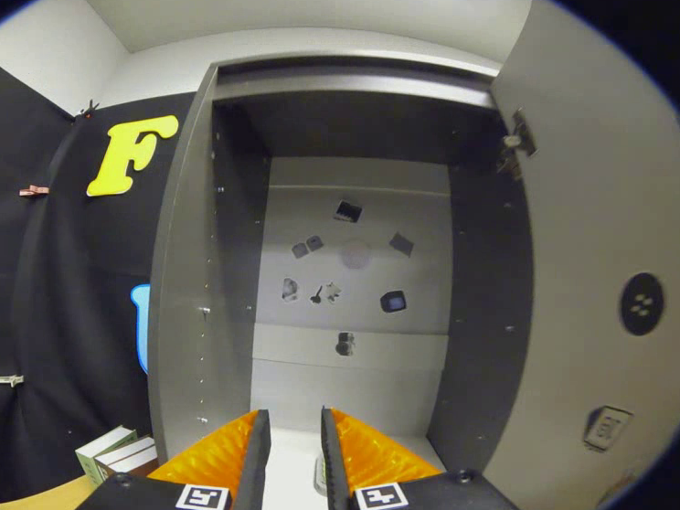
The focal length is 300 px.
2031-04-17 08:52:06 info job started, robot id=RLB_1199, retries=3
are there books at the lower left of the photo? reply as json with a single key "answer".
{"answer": "yes"}
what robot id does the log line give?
RLB_1199
Check if the pale back panel seen at (355, 263) is closer to camera than the open cabinet seen at (183, 307). (yes/no)
no
How far away does the point at (403, 411) sit from the point where this was shot?
By my estimate, the point at (403, 411) is 17.8 in from the camera.
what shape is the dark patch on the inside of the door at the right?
round, roughly oval
depth from camera for the spot seen at (516, 145)
The spot seen at (516, 145) has a depth from the camera of 10.3 in.
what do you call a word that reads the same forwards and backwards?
a palindrome
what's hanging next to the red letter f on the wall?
the f is actually yellow, and there's a blue shape below it
